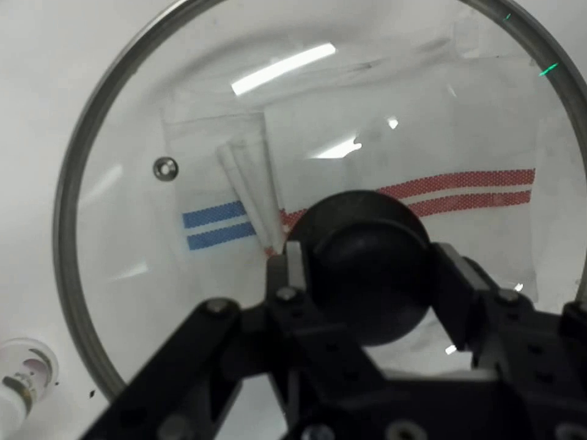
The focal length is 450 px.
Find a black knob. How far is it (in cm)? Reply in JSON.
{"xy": [361, 268], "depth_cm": 15.4}
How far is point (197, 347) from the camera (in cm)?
10.2
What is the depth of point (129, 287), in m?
0.32
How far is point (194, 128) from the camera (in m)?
0.29
